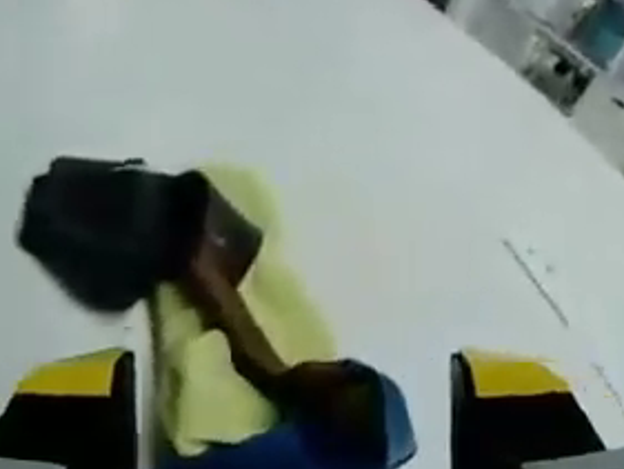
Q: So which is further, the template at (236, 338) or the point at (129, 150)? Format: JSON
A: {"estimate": "point at (129, 150)"}
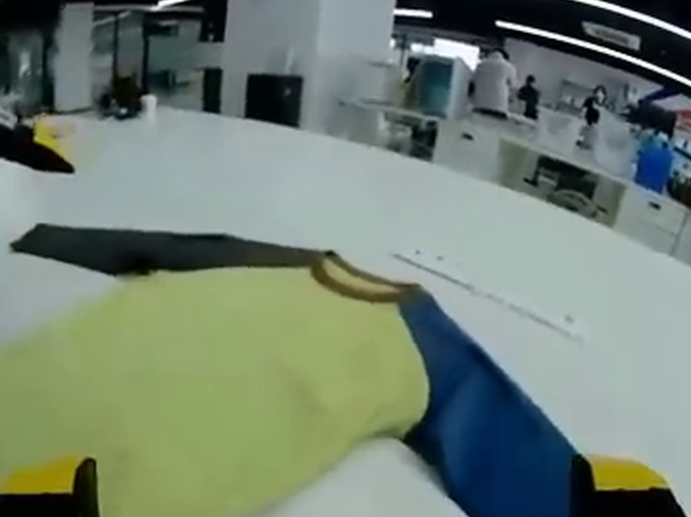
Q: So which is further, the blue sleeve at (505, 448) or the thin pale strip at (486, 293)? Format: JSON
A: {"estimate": "thin pale strip"}
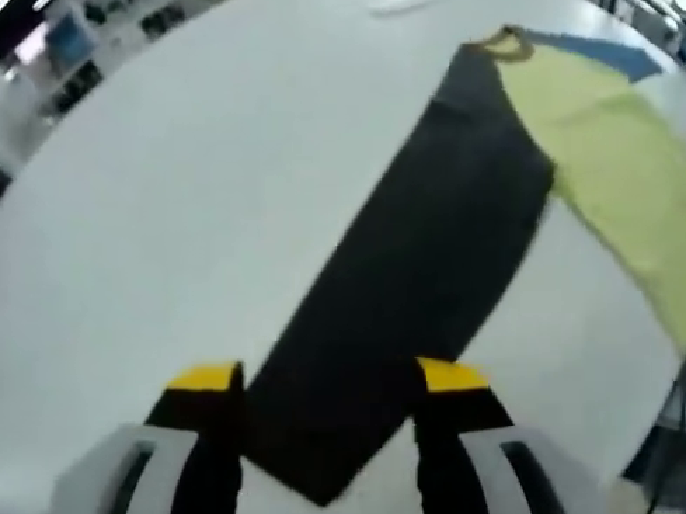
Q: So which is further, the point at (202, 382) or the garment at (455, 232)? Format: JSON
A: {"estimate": "garment at (455, 232)"}
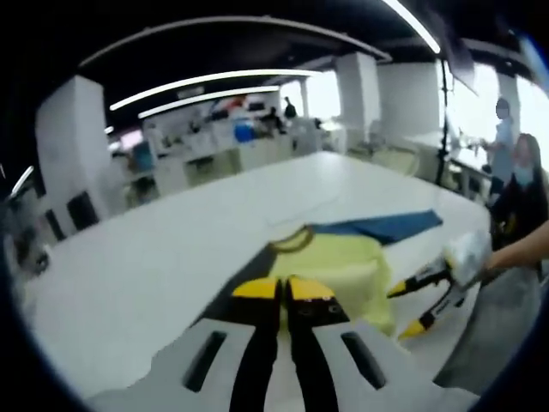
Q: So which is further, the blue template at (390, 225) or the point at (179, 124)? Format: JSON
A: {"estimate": "point at (179, 124)"}
